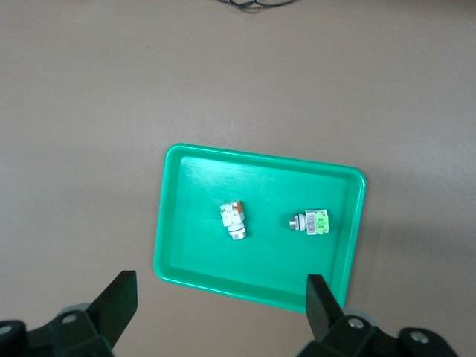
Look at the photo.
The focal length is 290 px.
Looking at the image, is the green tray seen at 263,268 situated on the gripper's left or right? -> right
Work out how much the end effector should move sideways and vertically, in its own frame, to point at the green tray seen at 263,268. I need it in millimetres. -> 51mm right, then 123mm down
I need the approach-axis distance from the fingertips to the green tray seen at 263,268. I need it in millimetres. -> 341mm
